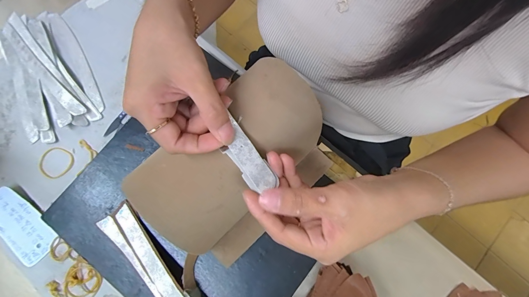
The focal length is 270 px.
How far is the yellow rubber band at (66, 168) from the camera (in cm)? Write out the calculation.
Endpoints: (38, 163), (74, 163)
Real size ≈ 4.9 cm
Size in the image = 74 − 38 = 36 px
Distance = focal length × real size / size in the image = 270 × 4.9 / 36 = 36.8 cm
